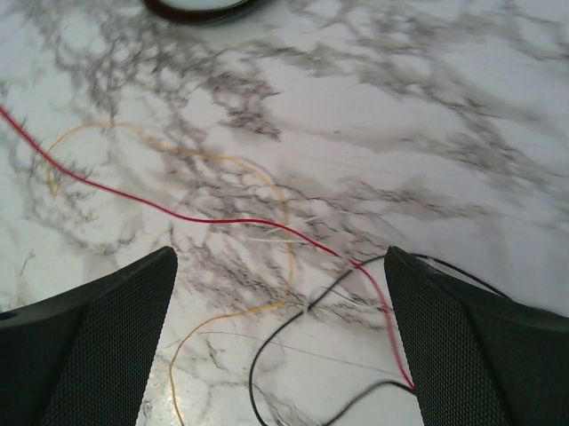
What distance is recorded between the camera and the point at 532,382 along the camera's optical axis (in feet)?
0.198

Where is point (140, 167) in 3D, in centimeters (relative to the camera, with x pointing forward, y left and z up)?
(36.8, 15.4, 5.0)

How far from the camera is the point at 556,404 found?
0.059 metres

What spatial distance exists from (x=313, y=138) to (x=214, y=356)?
0.214 meters

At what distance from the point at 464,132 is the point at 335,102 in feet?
0.396

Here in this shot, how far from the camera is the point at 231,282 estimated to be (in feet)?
1.000

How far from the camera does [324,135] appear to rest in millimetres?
333

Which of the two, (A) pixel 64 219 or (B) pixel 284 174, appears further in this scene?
(A) pixel 64 219

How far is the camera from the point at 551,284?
9.91 inches

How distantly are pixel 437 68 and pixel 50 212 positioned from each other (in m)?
0.427

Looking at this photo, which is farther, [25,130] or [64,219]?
[25,130]

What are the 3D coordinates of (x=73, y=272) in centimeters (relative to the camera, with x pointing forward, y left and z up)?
(34.4, 21.2, -5.7)

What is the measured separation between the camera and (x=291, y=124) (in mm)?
345

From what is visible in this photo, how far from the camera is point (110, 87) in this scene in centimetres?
41.9

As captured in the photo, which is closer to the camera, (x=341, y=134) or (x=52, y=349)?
(x=52, y=349)

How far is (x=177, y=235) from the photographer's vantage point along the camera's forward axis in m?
0.332

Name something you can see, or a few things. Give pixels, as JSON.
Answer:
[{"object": "wires", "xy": [249, 221]}]

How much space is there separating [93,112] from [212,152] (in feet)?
0.570
